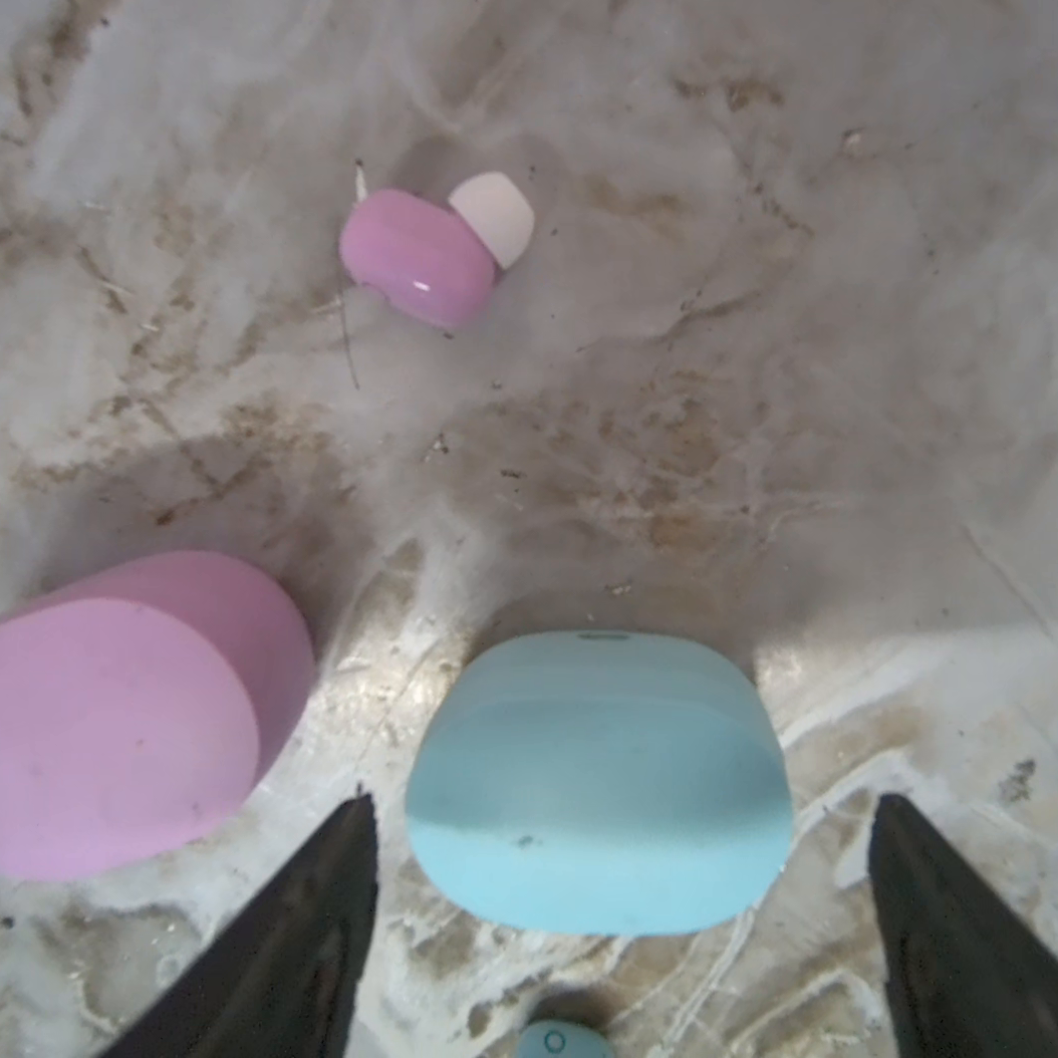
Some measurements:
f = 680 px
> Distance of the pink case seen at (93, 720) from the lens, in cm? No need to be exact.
Maybe 10 centimetres.
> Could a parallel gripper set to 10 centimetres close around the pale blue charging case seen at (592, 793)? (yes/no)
Yes.
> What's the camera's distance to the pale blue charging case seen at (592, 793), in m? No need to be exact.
Roughly 0.10 metres from the viewpoint.
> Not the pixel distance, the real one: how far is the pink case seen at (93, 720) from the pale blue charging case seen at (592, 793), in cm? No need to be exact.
~7 centimetres
